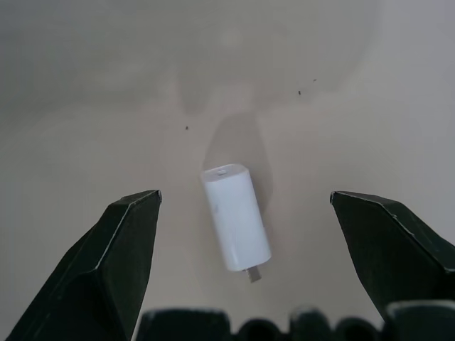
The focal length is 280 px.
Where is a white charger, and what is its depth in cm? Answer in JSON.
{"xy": [234, 217], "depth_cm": 14.7}
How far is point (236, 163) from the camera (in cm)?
16.1
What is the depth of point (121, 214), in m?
0.072
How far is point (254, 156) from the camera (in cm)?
16.2
